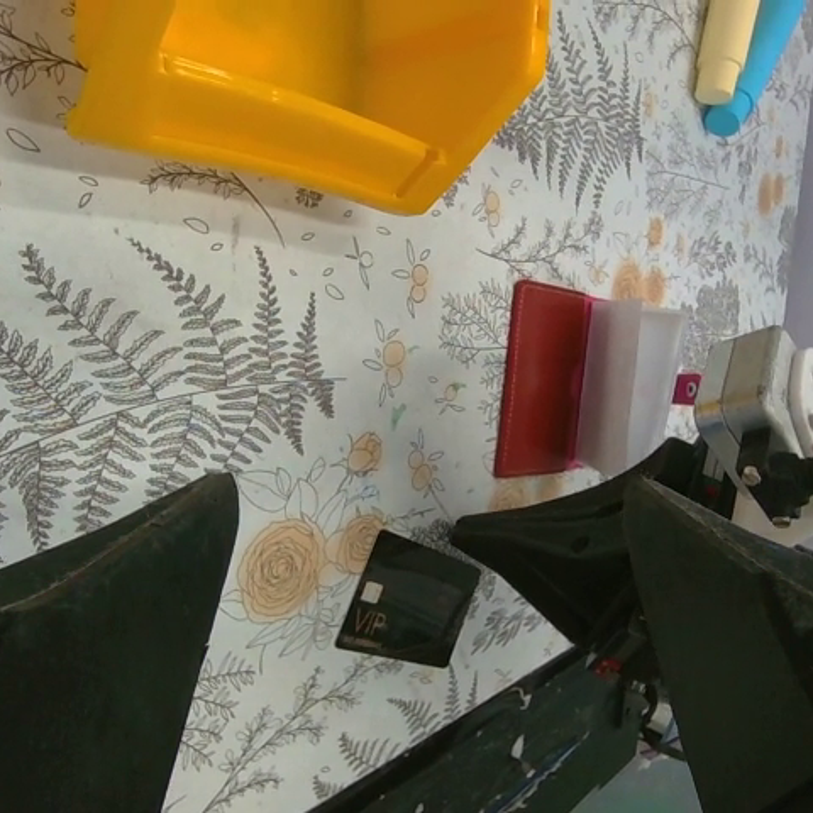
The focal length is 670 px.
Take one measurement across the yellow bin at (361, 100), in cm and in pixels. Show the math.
Real size ≈ 12.5 cm
Edge pixels: (77, 106), (517, 106)
Apparent size = 517 − 77 = 440 px
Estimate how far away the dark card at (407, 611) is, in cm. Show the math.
Real size ≈ 5.4 cm
Edge pixels: (390, 658), (431, 549)
Apparent size = √((431 − 390)² + (658 − 549)²) = 116 px
Distance from the camera = focal length × real size / apparent size = 670 × 5.4 / 116 = 31.2 cm
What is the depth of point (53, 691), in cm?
7.9
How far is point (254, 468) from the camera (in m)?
0.240
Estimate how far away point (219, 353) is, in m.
0.223
